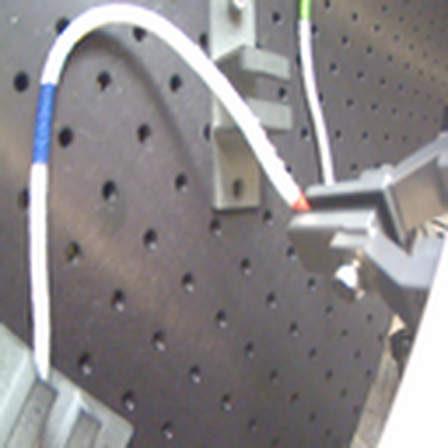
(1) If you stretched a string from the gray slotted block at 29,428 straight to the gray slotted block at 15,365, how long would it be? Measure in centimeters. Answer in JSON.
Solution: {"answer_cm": 2.0}
